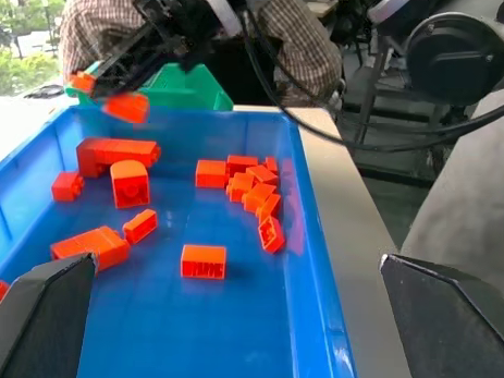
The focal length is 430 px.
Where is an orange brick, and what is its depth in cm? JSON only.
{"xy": [204, 261], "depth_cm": 29.4}
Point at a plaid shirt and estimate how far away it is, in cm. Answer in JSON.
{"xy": [99, 10], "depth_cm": 88.4}
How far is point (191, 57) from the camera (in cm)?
33.0
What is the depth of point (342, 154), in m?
0.488
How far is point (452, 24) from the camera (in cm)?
26.2
